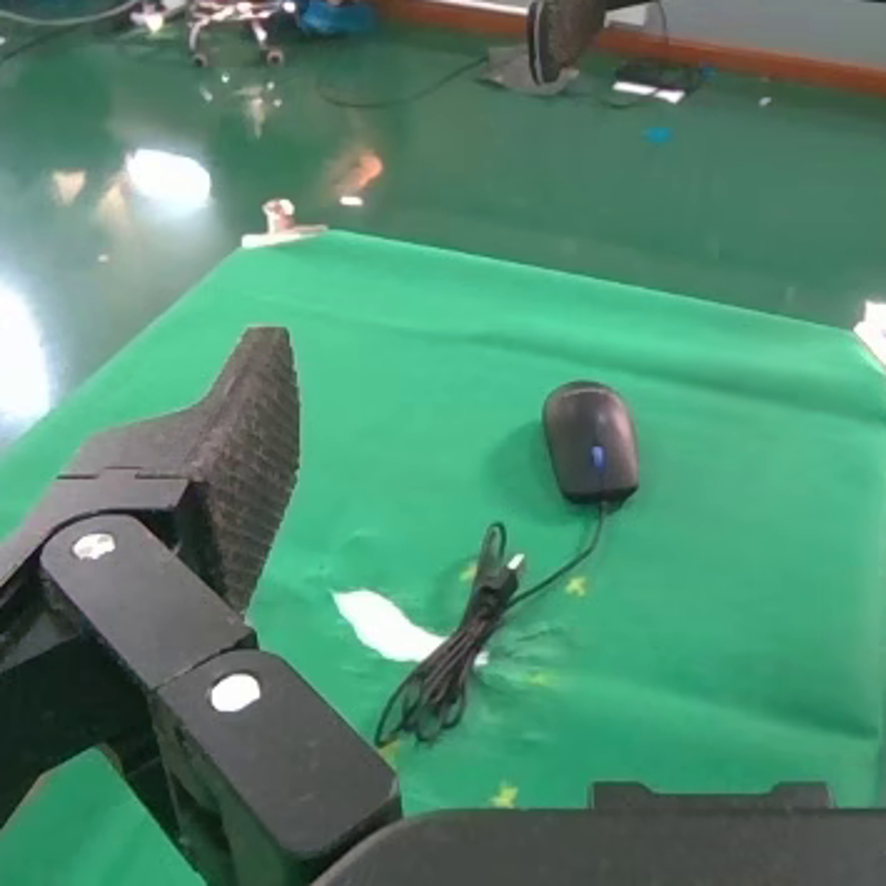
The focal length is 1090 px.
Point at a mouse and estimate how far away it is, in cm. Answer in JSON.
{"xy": [590, 435], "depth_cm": 72.8}
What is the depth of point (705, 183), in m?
2.71
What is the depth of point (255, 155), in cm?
278.0
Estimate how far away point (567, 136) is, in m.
2.92
